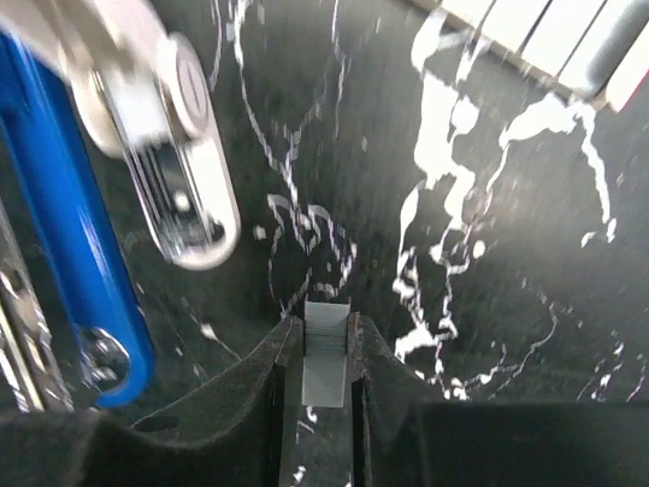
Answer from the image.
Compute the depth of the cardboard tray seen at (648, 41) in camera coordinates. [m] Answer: 0.131m.
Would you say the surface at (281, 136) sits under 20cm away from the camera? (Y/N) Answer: Y.
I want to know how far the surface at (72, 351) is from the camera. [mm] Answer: 167mm.
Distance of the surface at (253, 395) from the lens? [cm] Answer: 8.8cm.
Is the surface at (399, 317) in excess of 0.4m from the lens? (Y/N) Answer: N.
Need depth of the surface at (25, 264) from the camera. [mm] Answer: 150mm.
